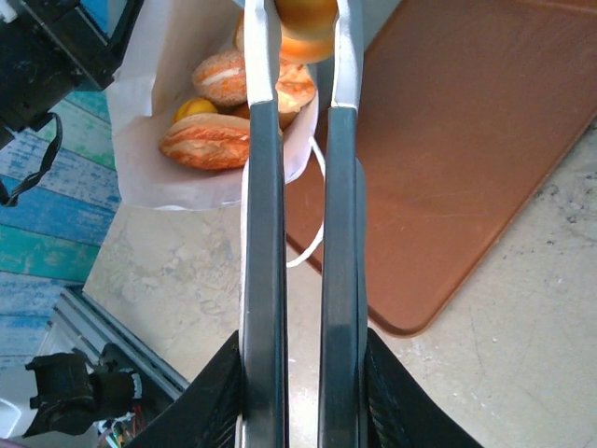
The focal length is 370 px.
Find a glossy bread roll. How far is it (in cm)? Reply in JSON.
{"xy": [203, 140], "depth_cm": 37.9}
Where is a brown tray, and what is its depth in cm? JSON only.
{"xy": [479, 88], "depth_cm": 38.9}
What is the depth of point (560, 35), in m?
0.360
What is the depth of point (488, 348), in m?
0.323
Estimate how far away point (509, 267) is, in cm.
33.2
